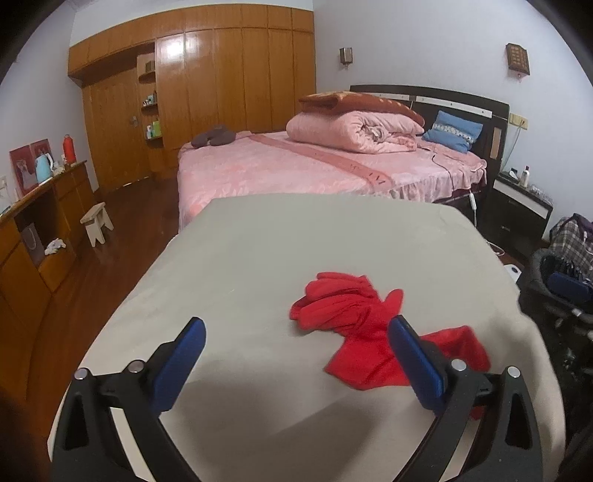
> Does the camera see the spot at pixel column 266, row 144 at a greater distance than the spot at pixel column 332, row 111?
Yes.
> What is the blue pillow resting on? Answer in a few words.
The bed
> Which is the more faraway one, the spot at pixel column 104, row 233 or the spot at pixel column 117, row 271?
The spot at pixel column 104, row 233.
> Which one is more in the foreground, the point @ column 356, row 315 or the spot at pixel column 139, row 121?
The point @ column 356, row 315.
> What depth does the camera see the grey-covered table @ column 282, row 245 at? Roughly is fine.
0.32 metres.
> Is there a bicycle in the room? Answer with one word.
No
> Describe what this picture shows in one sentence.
Two dark gripper fingers with blue pads reach over a pale-covered surface with a crumpled red cloth item on it, in a bedroom with a pink-covered bed and wooden cabinets.
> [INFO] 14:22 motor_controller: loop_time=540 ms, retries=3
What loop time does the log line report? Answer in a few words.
540 ms
